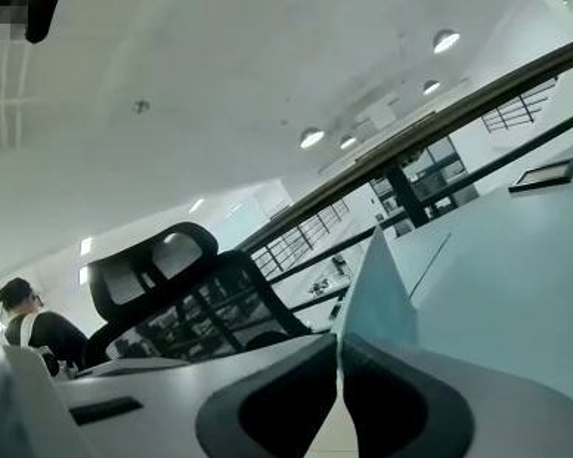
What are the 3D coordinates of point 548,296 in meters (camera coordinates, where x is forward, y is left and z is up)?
(0.126, -0.266, -0.075)

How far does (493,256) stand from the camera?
244 mm

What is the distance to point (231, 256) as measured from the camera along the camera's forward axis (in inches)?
28.17

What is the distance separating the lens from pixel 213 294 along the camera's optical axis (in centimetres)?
62.1

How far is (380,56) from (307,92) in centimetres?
173.5

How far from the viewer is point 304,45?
3081 mm

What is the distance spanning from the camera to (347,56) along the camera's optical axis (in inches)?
140.71

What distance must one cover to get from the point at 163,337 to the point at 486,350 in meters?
0.61

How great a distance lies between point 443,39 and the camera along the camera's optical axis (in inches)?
91.72

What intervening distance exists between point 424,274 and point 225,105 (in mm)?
3810

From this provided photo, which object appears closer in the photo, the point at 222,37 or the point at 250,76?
the point at 222,37

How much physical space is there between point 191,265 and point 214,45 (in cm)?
310.1

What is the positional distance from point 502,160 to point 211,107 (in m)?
3.65

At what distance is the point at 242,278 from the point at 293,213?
12.13 inches

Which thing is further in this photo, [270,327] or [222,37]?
[222,37]

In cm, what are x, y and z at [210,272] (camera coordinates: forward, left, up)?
(65.4, 22.2, -12.4)

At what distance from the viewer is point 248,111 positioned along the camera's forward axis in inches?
147.40

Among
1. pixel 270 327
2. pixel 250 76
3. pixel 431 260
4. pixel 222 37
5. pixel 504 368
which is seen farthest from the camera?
pixel 250 76

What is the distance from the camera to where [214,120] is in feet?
11.25

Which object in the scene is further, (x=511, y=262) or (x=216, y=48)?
(x=216, y=48)

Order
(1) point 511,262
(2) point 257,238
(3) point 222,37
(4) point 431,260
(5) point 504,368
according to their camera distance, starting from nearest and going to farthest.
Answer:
1. (5) point 504,368
2. (1) point 511,262
3. (4) point 431,260
4. (2) point 257,238
5. (3) point 222,37

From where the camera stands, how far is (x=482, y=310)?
188mm

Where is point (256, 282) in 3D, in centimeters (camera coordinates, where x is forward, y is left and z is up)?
(70.2, 9.7, -16.6)
